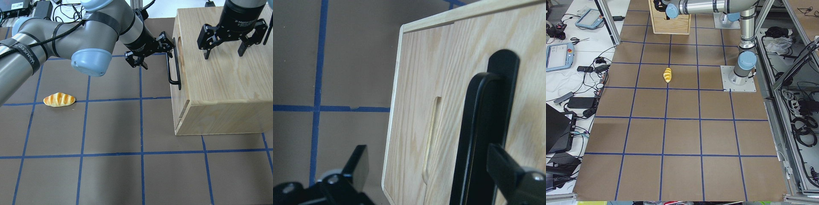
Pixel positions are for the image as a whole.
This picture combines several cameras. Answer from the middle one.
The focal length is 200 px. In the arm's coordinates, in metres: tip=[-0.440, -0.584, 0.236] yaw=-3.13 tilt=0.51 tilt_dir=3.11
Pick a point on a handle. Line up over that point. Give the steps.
Handle: pixel (473, 141)
Where the gripper would land: (359, 99)
Gap right in the picture ≈ 0.030 m
Gap up in the picture ≈ 0.009 m, ignoring height (the point only appears below the landing spot because of the viewpoint)
Picture right, in the arm's axes = (cos(yaw), sin(yaw)) = (cos(-3.13), sin(-3.13)) = (-1.000, -0.012)
Picture up, in the arm's axes = (-sin(yaw), cos(yaw)) = (0.012, -1.000)
Move = gap right × picture right + gap up × picture up = 0.030 × (-1.000, -0.012) + 0.009 × (0.012, -1.000) = (-0.030, -0.009) m
Goal = tip + move = (-0.440, -0.584) + (-0.030, -0.009) = (-0.470, -0.593) m
Distance to move = √((-0.030)² + (-0.009)²) = 0.031 m
Lined up before moving (within 0.02 m)? 0.031 ≥ 0.02, so no
